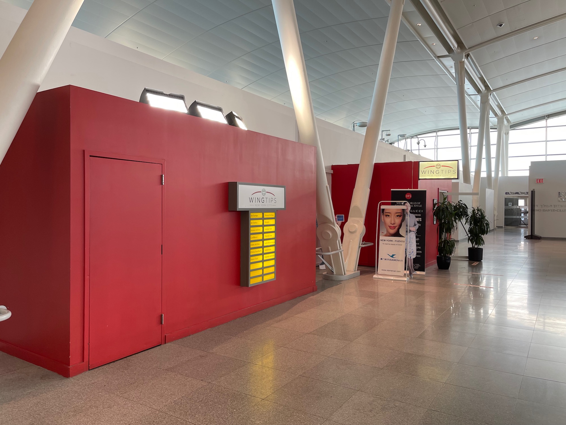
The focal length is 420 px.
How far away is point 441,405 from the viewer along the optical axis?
320cm

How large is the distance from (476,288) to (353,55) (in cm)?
1389

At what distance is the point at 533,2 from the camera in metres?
14.6

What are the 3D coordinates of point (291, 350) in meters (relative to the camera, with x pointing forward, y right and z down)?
(4.47, 0.09, 1.46)

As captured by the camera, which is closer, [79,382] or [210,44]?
[79,382]

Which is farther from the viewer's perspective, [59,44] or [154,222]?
[154,222]

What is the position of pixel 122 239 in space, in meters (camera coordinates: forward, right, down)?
(4.19, -1.60, 0.27)

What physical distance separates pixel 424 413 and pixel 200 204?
3314 mm

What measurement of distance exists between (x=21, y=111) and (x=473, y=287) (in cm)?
771

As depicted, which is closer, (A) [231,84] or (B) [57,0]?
(B) [57,0]

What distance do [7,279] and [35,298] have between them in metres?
0.57

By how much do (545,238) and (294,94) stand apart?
655 inches

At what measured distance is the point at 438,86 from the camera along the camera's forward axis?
2383 cm

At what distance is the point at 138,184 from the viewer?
433cm

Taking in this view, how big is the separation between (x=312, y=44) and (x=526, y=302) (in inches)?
545

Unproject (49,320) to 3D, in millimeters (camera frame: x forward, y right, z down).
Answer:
(3906, -2174, 999)

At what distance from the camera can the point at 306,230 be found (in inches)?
291

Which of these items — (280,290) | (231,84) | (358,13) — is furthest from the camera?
(231,84)

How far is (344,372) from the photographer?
12.7ft

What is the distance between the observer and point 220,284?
5484mm

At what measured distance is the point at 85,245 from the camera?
382cm

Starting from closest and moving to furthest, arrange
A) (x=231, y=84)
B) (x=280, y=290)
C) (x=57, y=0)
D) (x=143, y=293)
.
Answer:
1. (x=57, y=0)
2. (x=143, y=293)
3. (x=280, y=290)
4. (x=231, y=84)

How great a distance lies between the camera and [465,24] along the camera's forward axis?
51.5 feet
